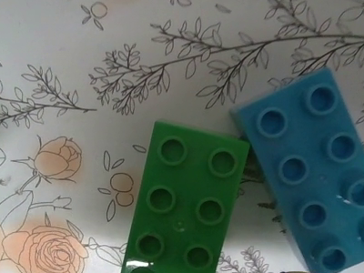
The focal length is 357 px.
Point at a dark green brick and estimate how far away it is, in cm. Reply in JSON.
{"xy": [183, 214], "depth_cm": 11.5}
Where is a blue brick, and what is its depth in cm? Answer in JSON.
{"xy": [317, 174], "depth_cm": 11.3}
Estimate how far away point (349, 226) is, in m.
0.12
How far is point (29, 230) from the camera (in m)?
0.14
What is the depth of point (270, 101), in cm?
11.1
